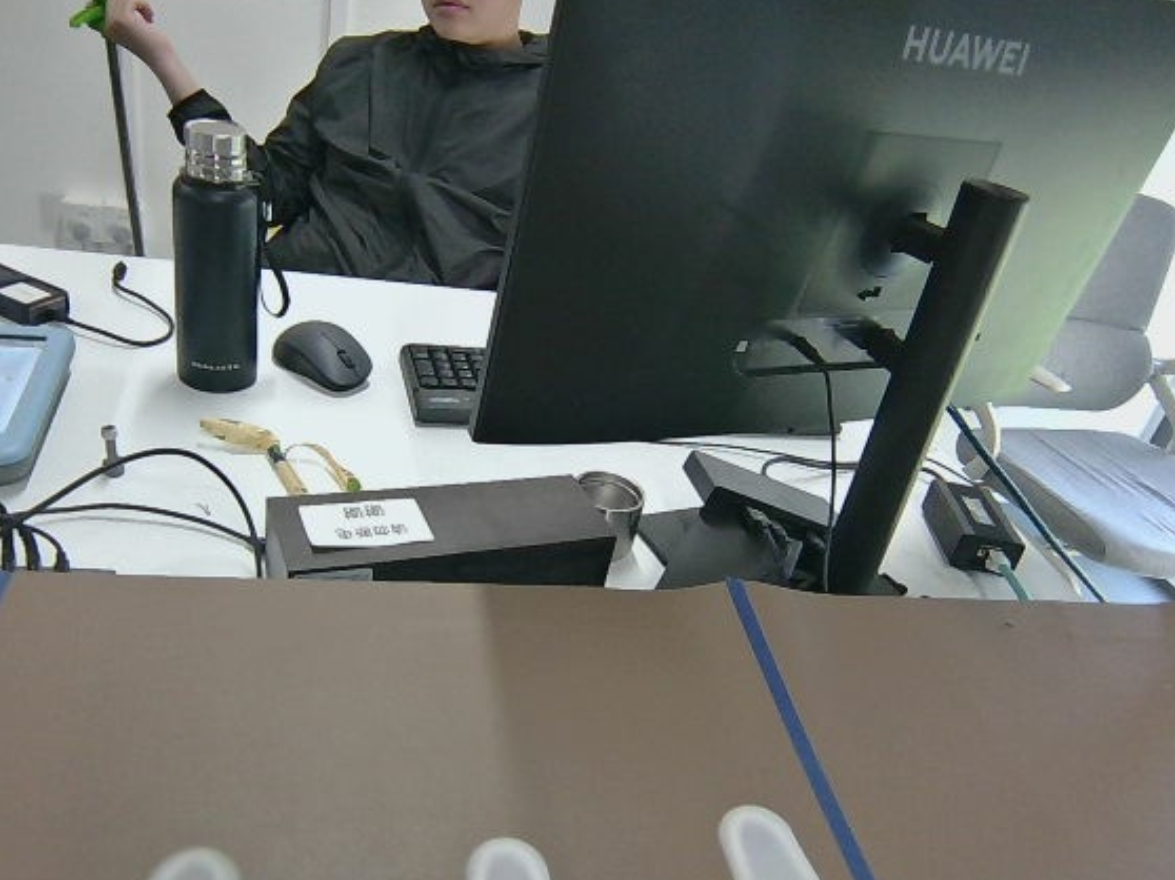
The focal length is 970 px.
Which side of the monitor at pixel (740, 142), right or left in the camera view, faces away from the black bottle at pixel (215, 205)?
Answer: right
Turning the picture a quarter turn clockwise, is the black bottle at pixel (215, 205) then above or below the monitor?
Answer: above
